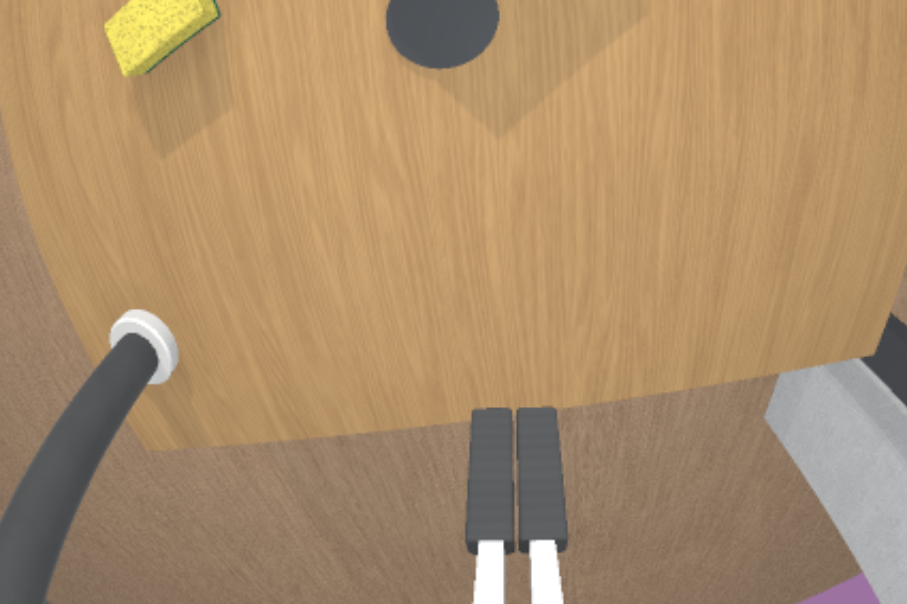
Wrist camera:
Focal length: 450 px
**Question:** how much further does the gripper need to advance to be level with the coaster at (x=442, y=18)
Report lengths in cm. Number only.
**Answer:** 30.6

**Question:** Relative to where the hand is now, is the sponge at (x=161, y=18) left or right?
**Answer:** left

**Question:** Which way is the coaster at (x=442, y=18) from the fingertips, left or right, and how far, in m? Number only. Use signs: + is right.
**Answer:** -0.050

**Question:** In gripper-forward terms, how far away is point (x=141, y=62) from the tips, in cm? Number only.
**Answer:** 25.2

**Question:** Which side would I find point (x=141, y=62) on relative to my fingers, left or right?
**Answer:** left

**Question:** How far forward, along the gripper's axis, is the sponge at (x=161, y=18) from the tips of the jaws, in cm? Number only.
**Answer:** 25.6

